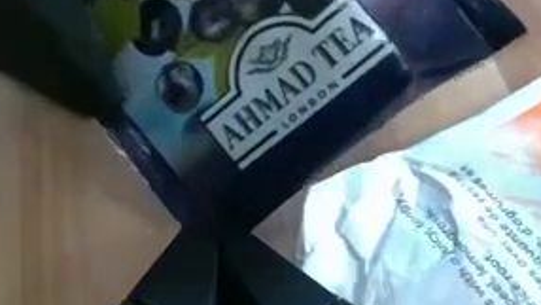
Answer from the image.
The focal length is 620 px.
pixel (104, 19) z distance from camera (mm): 102
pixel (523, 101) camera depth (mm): 129
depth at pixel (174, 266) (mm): 84
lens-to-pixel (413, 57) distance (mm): 96
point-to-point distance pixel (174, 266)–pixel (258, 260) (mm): 12
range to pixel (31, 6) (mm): 84
